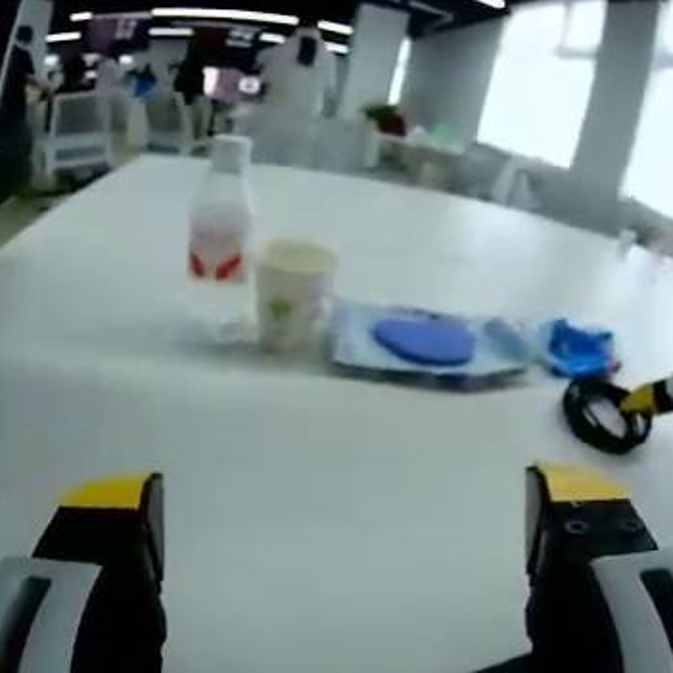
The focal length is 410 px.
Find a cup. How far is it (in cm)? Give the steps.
Location: (296, 271)
Opposite edges: (275, 349), (302, 242)
Size in pixels = √((302 - 275)² + (349 - 242)²) = 110 px
Actual size ≈ 10.2 cm
Depth = focal length × actual size / size in pixels = 410 × 10.2 / 110 = 38.0 cm
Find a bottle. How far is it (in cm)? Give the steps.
Location: (223, 213)
Opposite edges: (190, 237), (250, 239)
Size in pixels = √((250 - 190)² + (239 - 237)²) = 60 px
Actual size ≈ 4.8 cm
Depth = focal length × actual size / size in pixels = 410 × 4.8 / 60 = 32.8 cm
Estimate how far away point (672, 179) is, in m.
1.912
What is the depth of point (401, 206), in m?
0.964
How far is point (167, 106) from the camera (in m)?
2.361
